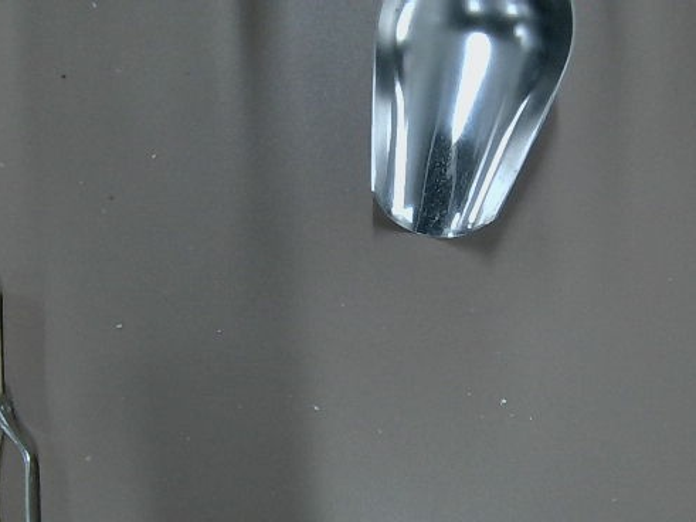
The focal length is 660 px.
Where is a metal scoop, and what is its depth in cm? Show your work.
Position in the image: (467, 70)
Opposite edges: (374, 113), (543, 120)
Span in the image = sqrt((543 - 374)**2 + (120 - 113)**2) = 169 px
True span ~ 8.7 cm
Depth = focal length * true span / span in the image = 660 * 8.7 / 169 = 34.0 cm
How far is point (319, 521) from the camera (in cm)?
36.5
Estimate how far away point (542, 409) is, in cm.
36.4
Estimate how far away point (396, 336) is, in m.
0.365
